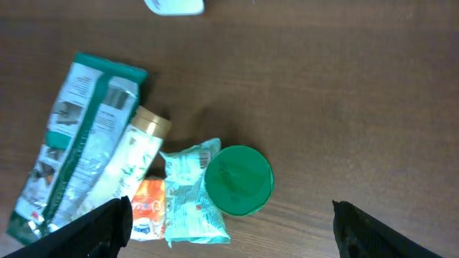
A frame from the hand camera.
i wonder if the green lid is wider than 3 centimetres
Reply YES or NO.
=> YES
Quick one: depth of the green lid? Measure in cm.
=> Around 22.1 centimetres
